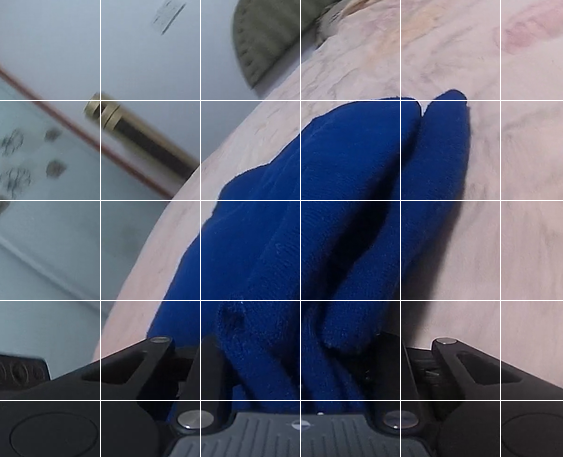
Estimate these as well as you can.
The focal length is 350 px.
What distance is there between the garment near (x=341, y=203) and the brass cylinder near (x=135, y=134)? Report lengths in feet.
4.8 ft.
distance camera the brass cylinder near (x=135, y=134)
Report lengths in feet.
4.4 ft.
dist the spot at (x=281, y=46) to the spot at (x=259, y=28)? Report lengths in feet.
0.4 ft.
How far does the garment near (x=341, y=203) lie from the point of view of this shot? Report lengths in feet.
0.3 ft.
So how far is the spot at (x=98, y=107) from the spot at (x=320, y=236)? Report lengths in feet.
4.9 ft.
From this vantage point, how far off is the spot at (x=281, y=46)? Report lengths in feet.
4.3 ft.
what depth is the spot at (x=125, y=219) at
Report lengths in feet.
4.9 ft.
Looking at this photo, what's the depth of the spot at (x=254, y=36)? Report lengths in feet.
4.3 ft.
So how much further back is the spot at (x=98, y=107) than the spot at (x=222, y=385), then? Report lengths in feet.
3.9 ft.
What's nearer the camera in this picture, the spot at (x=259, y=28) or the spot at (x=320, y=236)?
The spot at (x=320, y=236).
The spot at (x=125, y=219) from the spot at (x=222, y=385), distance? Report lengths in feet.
5.3 ft.
